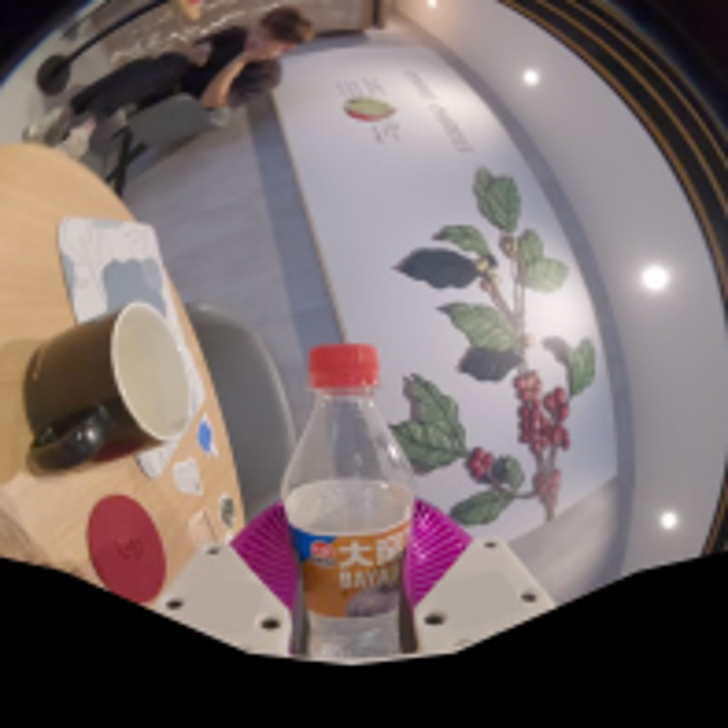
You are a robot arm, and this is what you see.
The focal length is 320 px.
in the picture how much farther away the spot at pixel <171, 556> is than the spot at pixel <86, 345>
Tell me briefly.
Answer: Roughly 0.094 metres farther from the camera.
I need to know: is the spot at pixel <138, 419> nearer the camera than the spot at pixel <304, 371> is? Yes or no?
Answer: yes
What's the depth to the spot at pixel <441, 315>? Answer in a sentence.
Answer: It's roughly 1.220 metres from the lens.
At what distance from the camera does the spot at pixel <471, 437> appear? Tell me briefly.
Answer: Roughly 1.213 metres from the viewpoint.
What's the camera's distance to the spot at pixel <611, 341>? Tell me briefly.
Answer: About 1.327 metres.
